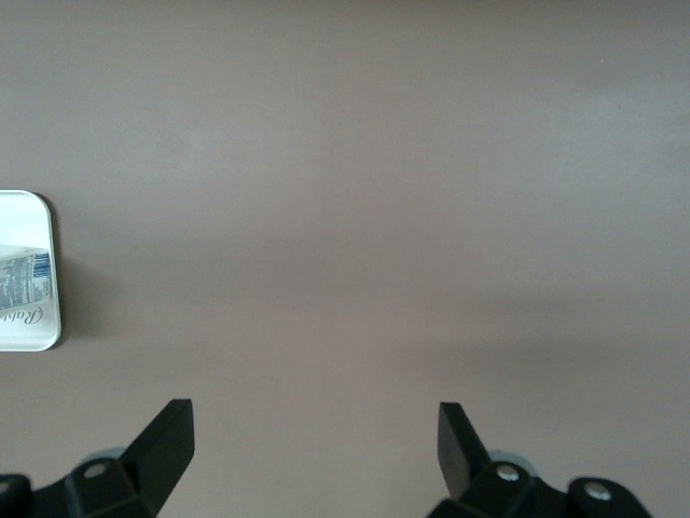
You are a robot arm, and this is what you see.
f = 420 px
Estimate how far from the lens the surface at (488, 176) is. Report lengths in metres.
0.546 m
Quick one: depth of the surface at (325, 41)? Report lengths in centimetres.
52.4 cm
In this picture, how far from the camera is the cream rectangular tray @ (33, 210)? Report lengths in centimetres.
55.2 cm
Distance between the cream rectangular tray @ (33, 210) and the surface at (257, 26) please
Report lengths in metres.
0.383 m
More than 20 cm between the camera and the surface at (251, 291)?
yes
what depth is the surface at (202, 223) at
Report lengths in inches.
22.0 in
